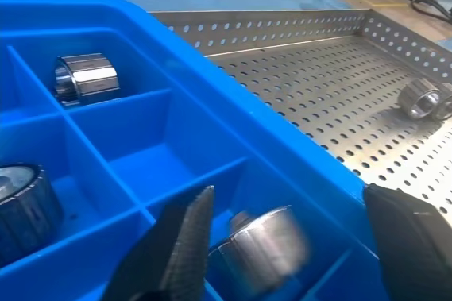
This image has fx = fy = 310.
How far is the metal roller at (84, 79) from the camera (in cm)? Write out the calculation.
True size ≈ 3.0 cm
Opposite edges: (54, 83), (116, 75)
Apparent size = √((116 − 54)² + (83 − 75)²) = 63 px
Distance from the camera = focal length × true size ÷ apparent size = 310 × 3.0 ÷ 63 = 14.8 cm
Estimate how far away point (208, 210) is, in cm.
9.8
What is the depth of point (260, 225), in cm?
10.6
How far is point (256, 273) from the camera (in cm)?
10.4
